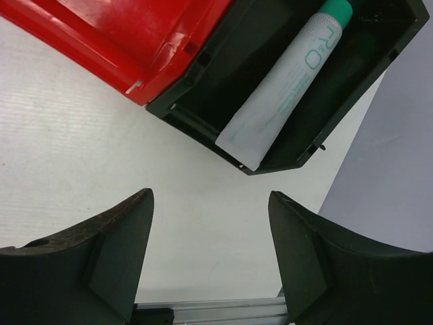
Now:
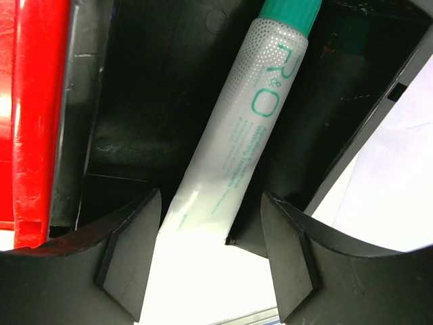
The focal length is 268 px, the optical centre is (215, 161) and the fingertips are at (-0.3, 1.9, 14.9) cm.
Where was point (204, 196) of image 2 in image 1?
[260, 113]
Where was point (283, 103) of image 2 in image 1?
[322, 64]
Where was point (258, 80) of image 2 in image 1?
[312, 43]
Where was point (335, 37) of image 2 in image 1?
[358, 34]
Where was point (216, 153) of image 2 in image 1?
[277, 83]
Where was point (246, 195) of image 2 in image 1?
[284, 126]
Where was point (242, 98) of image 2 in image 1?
[301, 51]
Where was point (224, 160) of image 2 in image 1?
[280, 90]
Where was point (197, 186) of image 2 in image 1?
[258, 103]
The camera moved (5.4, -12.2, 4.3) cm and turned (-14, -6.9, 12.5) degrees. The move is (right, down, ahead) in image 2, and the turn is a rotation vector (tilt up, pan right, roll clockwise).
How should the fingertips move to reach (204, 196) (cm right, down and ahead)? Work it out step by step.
In image 1: (260, 113)
Lens distortion: small
Without the rotation = (260, 113) rotated by (14, 6.9, -12.5) degrees = (279, 25)
Parallax in y = 25 - 196 = -171 px
Pixels from centre = 25 - 161 = -136 px
Depth = (focal length × move down - pixels from centre × move ahead) / parallax = (268 × (-12.2) - (-136) × 4.3) / (-171) = (-3269.6 - (-584.8)) / (-171) = -2684.8 / (-171) = 15.7 cm
Right of the camera = (x - centre x) × depth / focal length = (204 - 215) × 15.7 / 268 = -0.6 cm
Down from the camera = (y - centre y) × depth / focal length = (196 - 161) × 15.7 / 268 = 2.1 cm
From the fingertips = (right, down, depth) - fingertips = (-0.6, 2.1, 15.7) - (-0.3, 1.9, 14.9) = (-0.3, 0.2, 0.8) cm
Between the fingers? yes
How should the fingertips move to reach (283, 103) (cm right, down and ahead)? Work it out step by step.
In image 1: (322, 64)
Lens distortion: small
Without the rotation = (322, 64) rotated by (14, 6.9, -12.5) degrees = (344, -59)
Parallax in y = -59 - 103 = -162 px
Pixels from centre = -59 - 161 = -220 px
Depth = (focal length × move down - pixels from centre × move ahead) / parallax = (268 × (-12.2) - (-220) × 4.3) / (-162) = (-3269.6 - (-946)) / (-162) = -2323.6 / (-162) = 14.3 cm
Right of the camera = (x - centre x) × depth / focal length = (283 - 215) × 14.3 / 268 = 3.6 cm
Down from the camera = (y - centre y) × depth / focal length = (103 - 161) × 14.3 / 268 = -3.1 cm
From the fingertips = (right, down, depth) - fingertips = (3.6, -3.1, 14.3) - (-0.3, 1.9, 14.9) = (3.9, -5.0, -0.6) cm
Between the fingers? no
